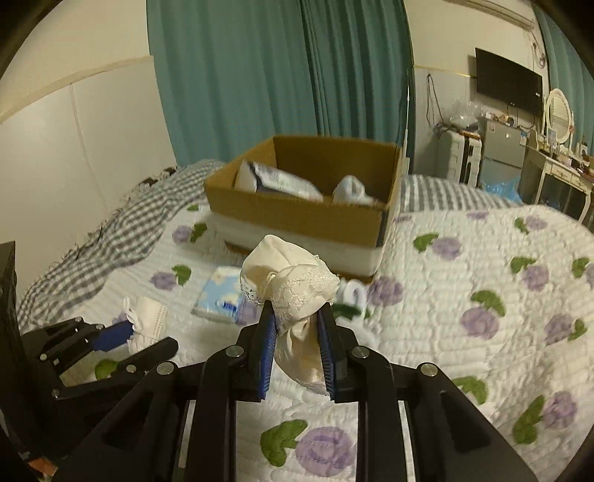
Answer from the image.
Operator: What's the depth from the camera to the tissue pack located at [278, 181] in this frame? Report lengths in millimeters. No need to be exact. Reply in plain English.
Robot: 273 millimetres, roughly.
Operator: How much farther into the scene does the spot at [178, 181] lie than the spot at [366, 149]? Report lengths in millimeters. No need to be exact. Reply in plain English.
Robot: The spot at [178, 181] is farther by 195 millimetres.
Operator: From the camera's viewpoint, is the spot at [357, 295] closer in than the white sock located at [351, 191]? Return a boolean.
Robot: True
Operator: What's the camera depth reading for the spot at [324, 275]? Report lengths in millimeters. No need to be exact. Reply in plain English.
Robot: Somewhere near 118 millimetres.
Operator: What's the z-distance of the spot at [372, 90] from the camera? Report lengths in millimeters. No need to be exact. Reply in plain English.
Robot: Around 1550 millimetres.
